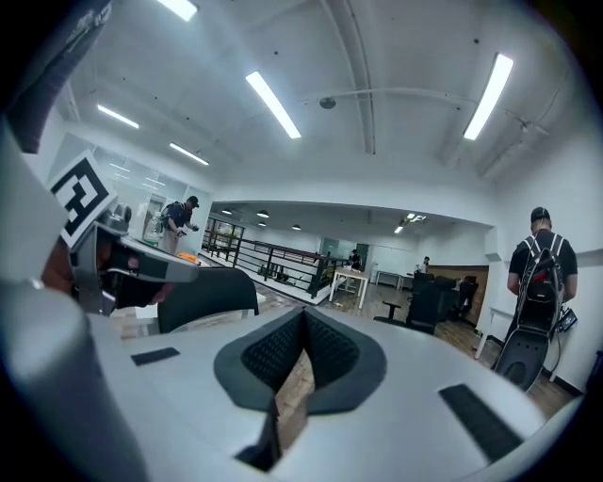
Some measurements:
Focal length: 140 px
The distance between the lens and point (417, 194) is 235.1 centimeters.
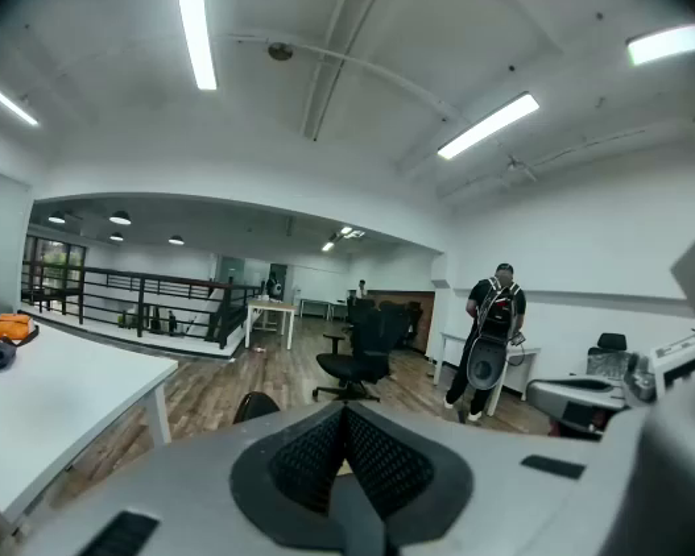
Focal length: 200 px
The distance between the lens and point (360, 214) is 326.0 centimeters.
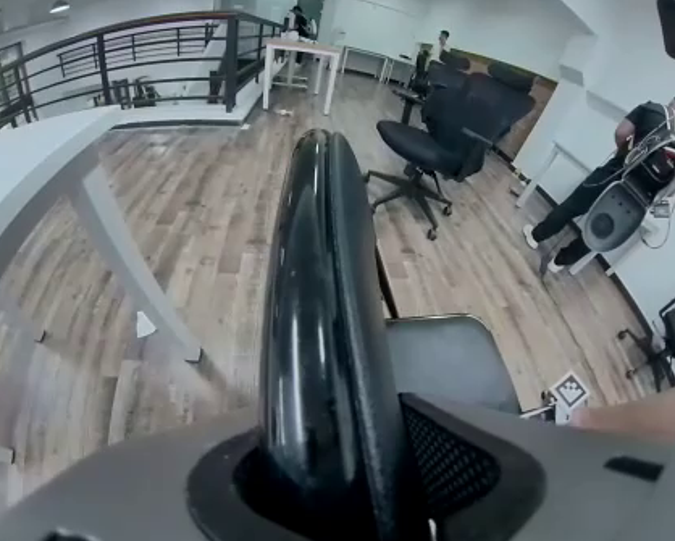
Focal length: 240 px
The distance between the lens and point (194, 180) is 146.0 centimeters.
